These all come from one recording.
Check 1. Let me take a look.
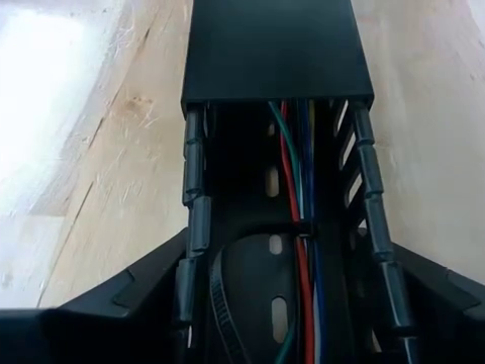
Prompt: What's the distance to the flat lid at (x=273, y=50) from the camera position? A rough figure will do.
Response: Around 4 in.

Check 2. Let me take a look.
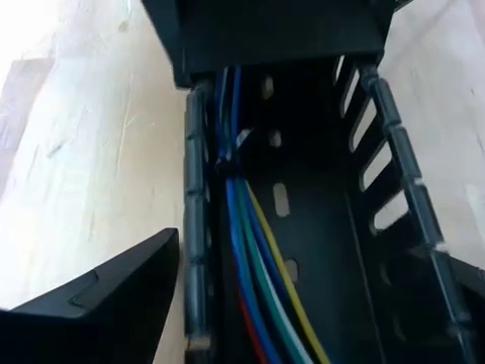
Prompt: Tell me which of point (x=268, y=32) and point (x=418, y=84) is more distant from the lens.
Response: Point (x=418, y=84), I'd say.

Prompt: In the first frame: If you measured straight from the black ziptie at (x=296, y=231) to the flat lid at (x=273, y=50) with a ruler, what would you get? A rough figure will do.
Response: 2 in or so.

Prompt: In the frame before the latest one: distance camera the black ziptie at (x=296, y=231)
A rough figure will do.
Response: The black ziptie at (x=296, y=231) sits about 4 in away.

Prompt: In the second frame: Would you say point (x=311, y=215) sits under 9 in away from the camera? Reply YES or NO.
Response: YES

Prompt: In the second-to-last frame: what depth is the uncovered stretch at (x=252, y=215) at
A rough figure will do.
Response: Close to 5 in.

